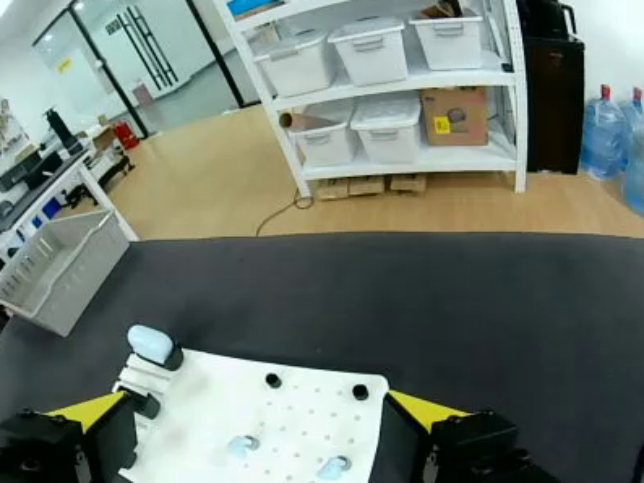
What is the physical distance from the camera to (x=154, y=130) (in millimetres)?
4028

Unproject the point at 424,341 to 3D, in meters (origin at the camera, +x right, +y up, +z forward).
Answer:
(0.093, -0.086, 0.288)

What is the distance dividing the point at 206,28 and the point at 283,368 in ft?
12.226

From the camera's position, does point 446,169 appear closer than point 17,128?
Yes

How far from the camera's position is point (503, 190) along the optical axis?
1.506 metres

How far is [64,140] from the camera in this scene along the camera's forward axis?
2730 millimetres

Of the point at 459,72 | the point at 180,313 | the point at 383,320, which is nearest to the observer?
the point at 383,320

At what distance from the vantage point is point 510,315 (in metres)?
0.279

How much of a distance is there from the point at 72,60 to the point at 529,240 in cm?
522.1

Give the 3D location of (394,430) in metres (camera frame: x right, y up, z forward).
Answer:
(0.024, -0.055, 0.090)

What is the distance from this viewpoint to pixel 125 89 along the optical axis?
3.609 metres

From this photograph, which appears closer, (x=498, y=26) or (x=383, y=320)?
(x=383, y=320)

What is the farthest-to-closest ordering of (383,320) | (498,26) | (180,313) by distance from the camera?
(498,26), (180,313), (383,320)

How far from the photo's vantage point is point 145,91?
3618 mm

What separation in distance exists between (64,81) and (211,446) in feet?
17.773

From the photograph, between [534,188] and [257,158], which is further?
[257,158]

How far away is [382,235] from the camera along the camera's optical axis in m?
0.403

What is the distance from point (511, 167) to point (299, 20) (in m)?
1.303

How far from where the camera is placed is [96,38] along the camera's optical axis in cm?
305.2

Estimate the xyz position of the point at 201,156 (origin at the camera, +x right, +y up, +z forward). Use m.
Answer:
(-1.042, 0.780, 2.868)

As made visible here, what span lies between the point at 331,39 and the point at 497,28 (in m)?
0.898

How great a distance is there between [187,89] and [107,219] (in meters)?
3.713

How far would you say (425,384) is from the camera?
0.257 meters
